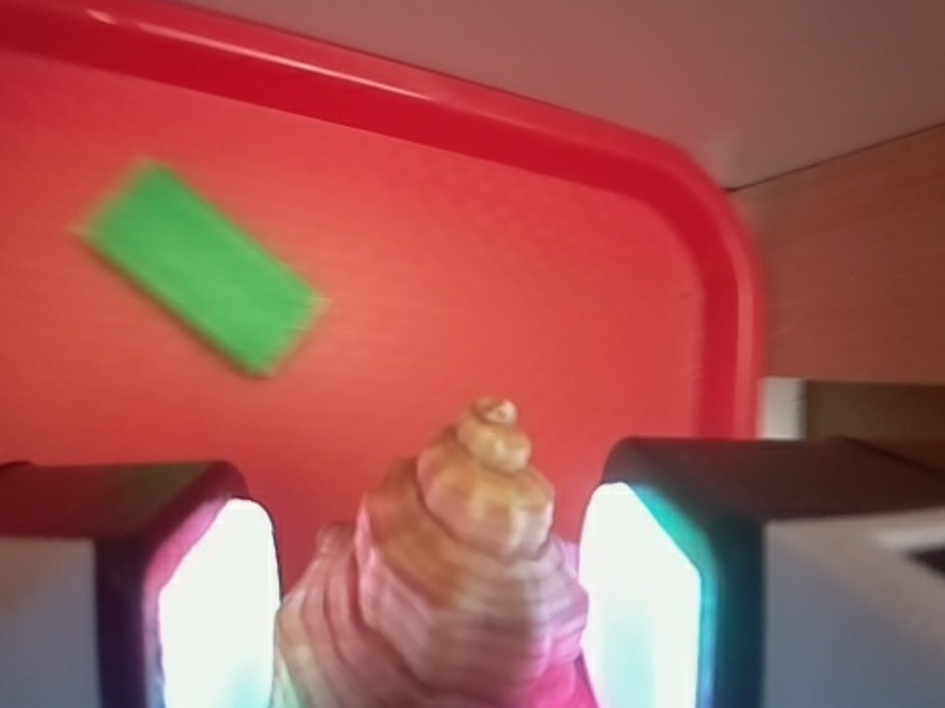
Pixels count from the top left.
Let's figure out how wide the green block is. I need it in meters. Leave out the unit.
0.028
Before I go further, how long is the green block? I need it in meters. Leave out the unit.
0.062
